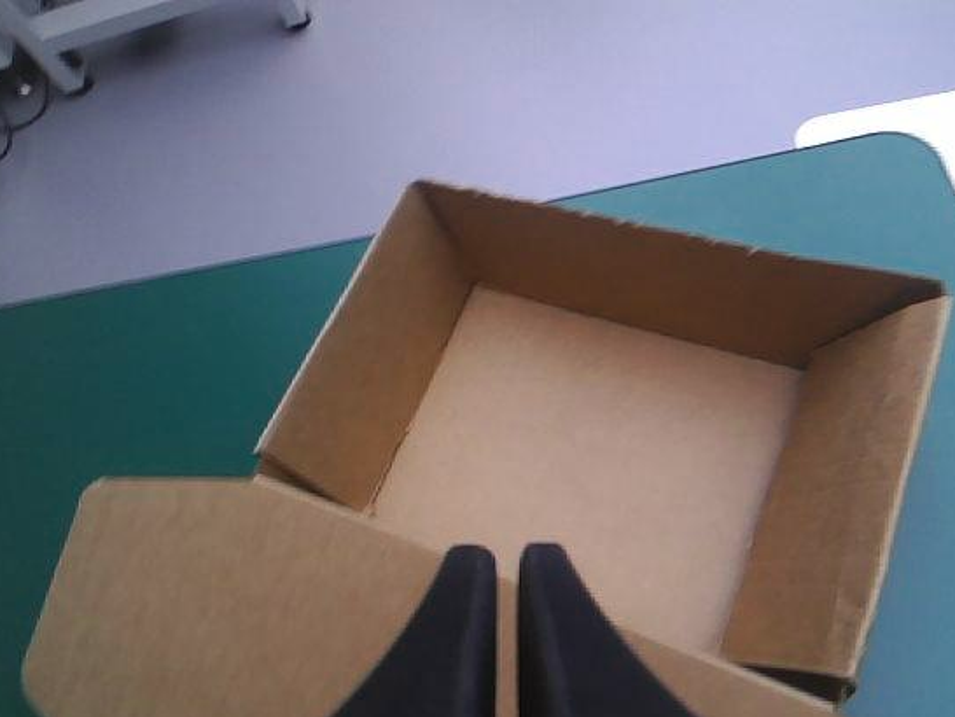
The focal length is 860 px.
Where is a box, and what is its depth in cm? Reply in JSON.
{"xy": [676, 406], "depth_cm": 50.3}
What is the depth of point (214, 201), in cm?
117.4
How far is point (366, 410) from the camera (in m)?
0.494
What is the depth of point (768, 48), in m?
1.077
